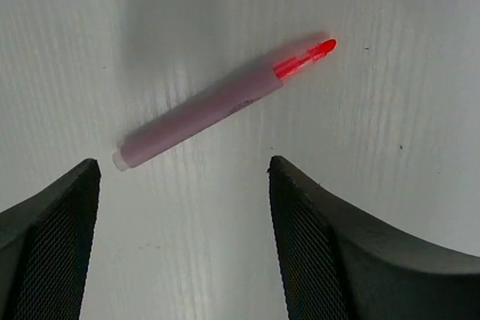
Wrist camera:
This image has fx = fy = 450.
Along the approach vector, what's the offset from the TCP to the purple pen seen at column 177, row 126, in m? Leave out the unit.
0.040

